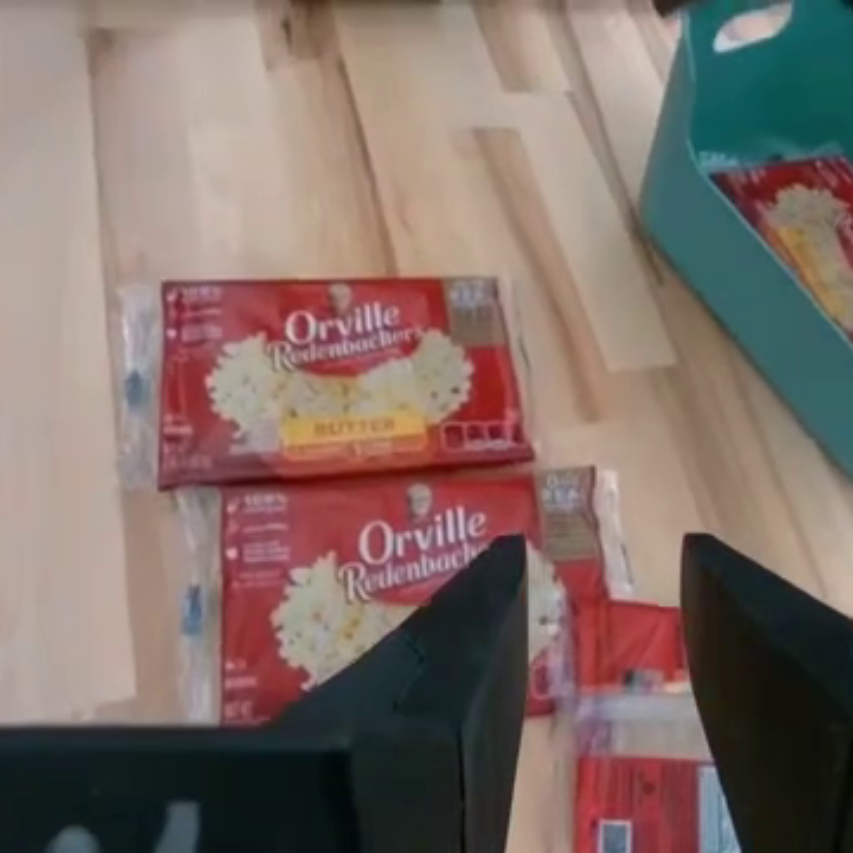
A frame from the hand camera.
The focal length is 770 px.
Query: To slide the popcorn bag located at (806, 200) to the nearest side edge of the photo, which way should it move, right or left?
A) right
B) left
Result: A
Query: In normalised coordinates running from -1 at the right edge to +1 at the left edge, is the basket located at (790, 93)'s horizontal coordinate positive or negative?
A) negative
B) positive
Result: A
